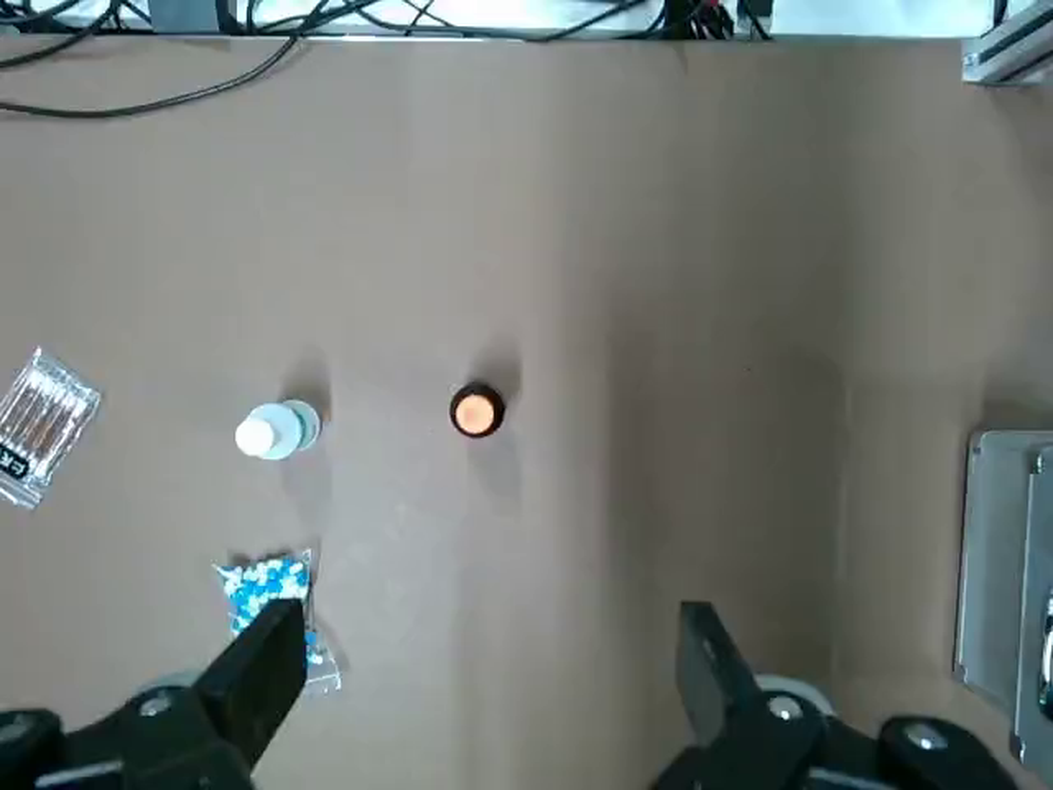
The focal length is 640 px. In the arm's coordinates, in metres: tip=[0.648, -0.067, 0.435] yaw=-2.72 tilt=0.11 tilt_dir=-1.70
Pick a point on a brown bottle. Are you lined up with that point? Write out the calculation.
Brown bottle: pixel (476, 412)
Going straight down, the gripper lands at: (501, 443)
Gap right in the image ≈ -0.019 m
Gap up in the image ≈ 0.034 m
Image right, in the arm's axes = (cos(yaw), sin(yaw)) = (cos(-2.72), sin(-2.72)) = (-0.912, -0.409)
Image up, in the arm's axes = (-sin(yaw), cos(yaw)) = (0.409, -0.912)
Move = gap right × image right + gap up × image up = -0.019 × (-0.912, -0.409) + 0.034 × (0.409, -0.912) = (0.031, -0.023) m
Goal = tip + move = (0.648, -0.067) + (0.031, -0.023) = (0.679, -0.090) m
Distance to move = √(0.031² + (-0.023)²) = 0.039 m
Lined up (within 0.02 m)? 0.039 ≥ 0.02, so no
